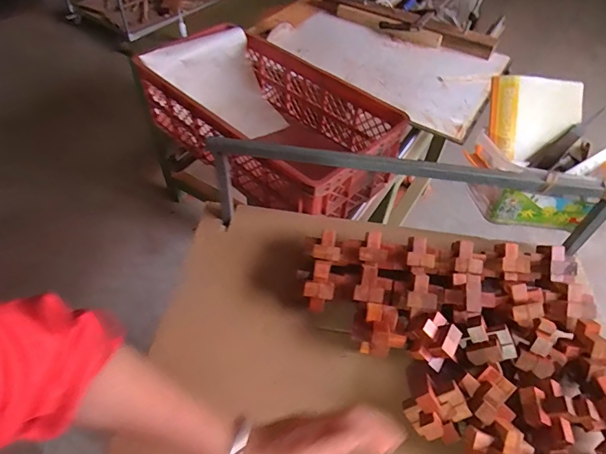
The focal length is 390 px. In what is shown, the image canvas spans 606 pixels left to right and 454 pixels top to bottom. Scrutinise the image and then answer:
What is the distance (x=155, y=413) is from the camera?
0.377m

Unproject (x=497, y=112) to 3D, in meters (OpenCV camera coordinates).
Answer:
(0.373, -0.220, 0.748)

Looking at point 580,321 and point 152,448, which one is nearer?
point 152,448

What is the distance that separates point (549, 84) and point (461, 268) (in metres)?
0.395

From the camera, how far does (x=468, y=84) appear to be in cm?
123.7

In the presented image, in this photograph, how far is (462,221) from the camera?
183.4cm

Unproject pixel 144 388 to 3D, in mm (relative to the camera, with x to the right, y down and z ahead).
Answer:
(-151, 154, 373)

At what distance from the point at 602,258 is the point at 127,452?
1986 mm

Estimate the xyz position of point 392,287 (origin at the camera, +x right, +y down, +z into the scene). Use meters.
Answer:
(0.147, 0.101, 0.646)

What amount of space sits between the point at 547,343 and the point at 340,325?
304mm

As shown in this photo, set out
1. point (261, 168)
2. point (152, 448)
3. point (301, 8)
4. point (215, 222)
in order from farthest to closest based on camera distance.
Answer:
point (301, 8)
point (261, 168)
point (215, 222)
point (152, 448)

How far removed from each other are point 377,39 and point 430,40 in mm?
185

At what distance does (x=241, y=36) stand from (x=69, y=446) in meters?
1.312

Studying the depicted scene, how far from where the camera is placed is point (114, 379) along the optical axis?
0.360m

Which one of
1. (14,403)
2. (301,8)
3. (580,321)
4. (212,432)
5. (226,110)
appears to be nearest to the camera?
(14,403)

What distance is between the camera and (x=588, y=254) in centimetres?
173.8

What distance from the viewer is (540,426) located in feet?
1.707

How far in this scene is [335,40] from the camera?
139.3 centimetres

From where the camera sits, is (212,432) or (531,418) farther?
(531,418)

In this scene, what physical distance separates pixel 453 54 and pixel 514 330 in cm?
105.7

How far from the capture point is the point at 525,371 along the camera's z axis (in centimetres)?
57.3

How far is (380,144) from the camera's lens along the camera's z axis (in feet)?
2.661

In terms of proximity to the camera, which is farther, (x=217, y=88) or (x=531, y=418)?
(x=217, y=88)
